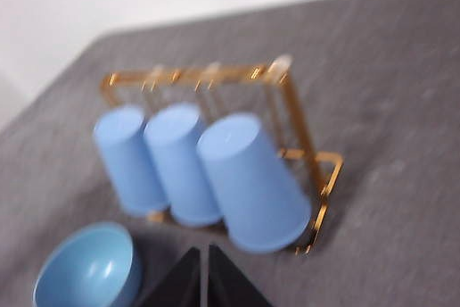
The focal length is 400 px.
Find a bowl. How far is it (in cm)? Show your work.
Pixel: (86, 286)
Opposite edges: (37, 277), (141, 277)
Span in pixels = 141 - 37 = 104 px
Physical span: about 11.8 cm
Distance = focal length * physical span / span in pixels = 400 * 11.8 / 104 = 45.4 cm
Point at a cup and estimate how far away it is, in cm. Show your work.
Pixel: (265, 207)
Opposite edges: (211, 125), (285, 245)
Span in pixels = sqrt((285 - 211)^2 + (245 - 125)^2) = 141 px
Physical span: about 12.6 cm
Distance = focal length * physical span / span in pixels = 400 * 12.6 / 141 = 35.7 cm
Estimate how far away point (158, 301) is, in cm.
8.8
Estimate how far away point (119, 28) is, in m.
1.04
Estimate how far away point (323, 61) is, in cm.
59.7
